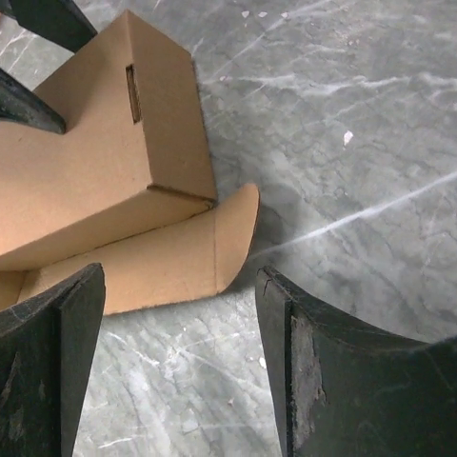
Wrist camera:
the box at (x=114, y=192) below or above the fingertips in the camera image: above
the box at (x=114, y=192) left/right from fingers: left by 0.033 m
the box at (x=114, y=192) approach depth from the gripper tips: 0.037 m
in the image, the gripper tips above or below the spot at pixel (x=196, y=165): below
